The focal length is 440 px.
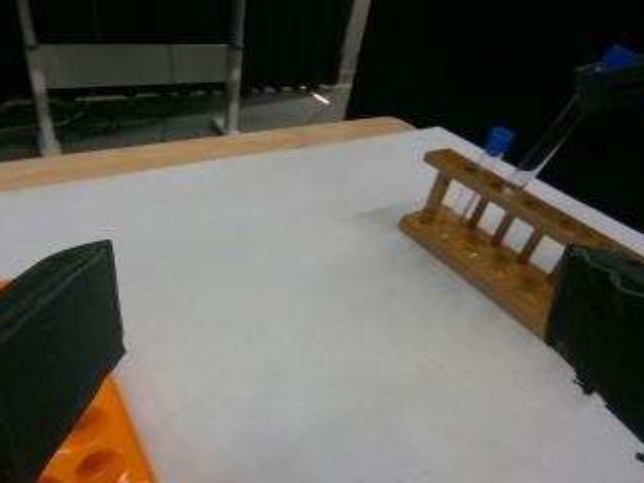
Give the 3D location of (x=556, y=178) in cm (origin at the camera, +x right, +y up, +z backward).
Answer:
(56.0, 15.2, -108.4)

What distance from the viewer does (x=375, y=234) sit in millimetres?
437

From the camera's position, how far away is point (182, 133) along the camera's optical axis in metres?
1.917

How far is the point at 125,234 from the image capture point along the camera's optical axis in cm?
36.3

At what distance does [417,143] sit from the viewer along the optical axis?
651mm

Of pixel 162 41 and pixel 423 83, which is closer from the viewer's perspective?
pixel 423 83

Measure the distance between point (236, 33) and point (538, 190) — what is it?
1486 mm

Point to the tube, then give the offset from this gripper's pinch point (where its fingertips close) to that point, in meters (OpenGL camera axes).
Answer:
(542, 151), offset (0.161, 0.074, -0.220)

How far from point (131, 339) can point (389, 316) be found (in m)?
0.190

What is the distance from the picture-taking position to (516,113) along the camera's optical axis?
1.130m

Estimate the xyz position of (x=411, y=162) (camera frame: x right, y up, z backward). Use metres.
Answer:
(0.118, 0.106, -0.594)

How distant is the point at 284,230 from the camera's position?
1.350 feet

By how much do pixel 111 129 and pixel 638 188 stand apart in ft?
5.989

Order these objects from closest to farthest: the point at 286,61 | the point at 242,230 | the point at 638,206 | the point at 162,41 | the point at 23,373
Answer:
the point at 23,373 < the point at 242,230 < the point at 638,206 < the point at 162,41 < the point at 286,61

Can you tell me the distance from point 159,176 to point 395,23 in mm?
1207

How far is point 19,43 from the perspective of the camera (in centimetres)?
173.5

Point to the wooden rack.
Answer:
(510, 236)

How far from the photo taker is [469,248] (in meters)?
0.421

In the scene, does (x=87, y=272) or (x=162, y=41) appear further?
(x=162, y=41)
